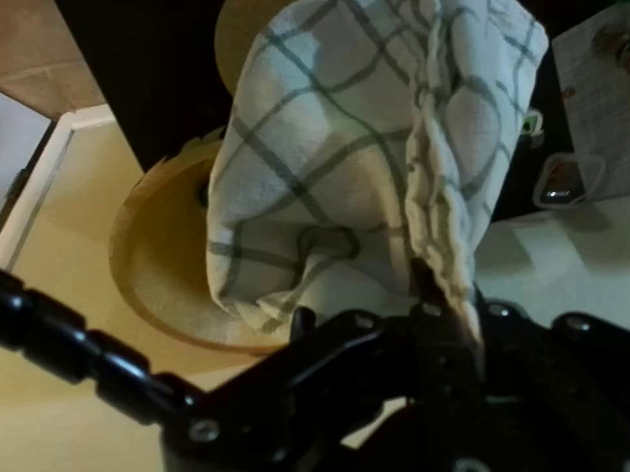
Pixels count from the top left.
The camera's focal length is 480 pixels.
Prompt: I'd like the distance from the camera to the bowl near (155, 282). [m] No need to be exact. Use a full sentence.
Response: In this image, the depth of the bowl near (155, 282) is roughly 0.52 m.

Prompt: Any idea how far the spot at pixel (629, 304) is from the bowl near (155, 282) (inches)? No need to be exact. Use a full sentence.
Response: The distance of the spot at pixel (629, 304) from the bowl near (155, 282) is about 22 in.

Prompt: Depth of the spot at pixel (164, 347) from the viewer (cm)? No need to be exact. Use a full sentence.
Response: From the viewpoint of this photo, the spot at pixel (164, 347) is 67 cm away.

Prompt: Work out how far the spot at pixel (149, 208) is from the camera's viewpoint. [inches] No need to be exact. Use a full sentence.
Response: The spot at pixel (149, 208) lies at roughly 18 in from the camera.

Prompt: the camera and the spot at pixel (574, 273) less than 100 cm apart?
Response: yes

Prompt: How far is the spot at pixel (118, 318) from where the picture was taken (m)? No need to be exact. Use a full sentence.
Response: From the lens, the spot at pixel (118, 318) is about 0.73 m away.

